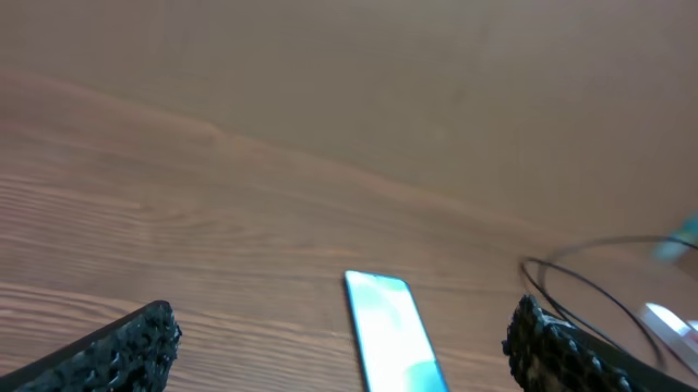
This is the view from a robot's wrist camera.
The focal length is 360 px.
Prompt: What's the straight-line gap from fingertip to the phone at [398, 358] (inches)? Leave out the unit.
Response: 9.6

